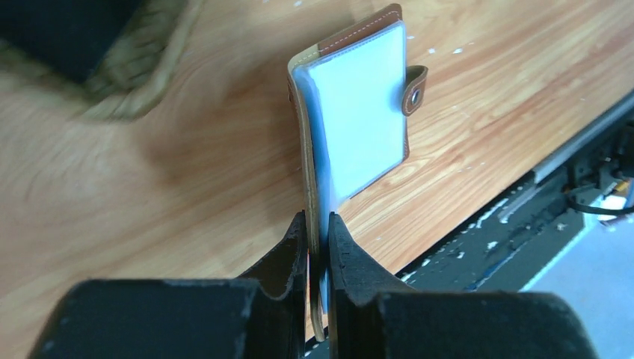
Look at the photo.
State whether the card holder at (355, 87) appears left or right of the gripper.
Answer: right
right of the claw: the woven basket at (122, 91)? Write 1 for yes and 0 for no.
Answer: 0
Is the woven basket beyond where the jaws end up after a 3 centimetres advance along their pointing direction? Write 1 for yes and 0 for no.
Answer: 1
